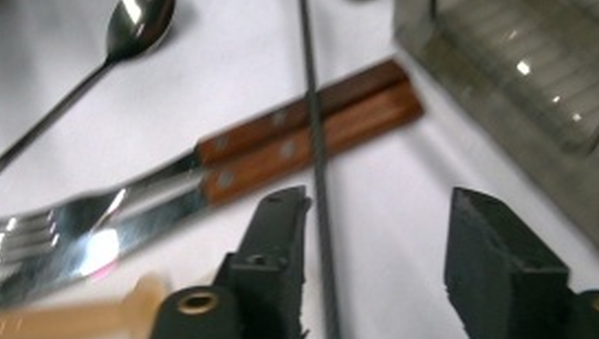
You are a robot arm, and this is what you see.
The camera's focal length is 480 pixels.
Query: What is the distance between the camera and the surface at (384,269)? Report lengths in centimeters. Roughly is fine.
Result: The camera is 17 centimeters from the surface at (384,269).
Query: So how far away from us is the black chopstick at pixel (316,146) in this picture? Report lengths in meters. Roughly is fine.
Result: 0.19 meters or so.
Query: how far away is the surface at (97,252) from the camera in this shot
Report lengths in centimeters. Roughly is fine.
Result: Maybe 19 centimeters.
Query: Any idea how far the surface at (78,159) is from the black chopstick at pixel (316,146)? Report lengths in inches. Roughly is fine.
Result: Approximately 4 inches.
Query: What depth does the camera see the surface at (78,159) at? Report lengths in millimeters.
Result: That's 220 millimeters.
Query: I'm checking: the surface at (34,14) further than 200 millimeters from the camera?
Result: Yes
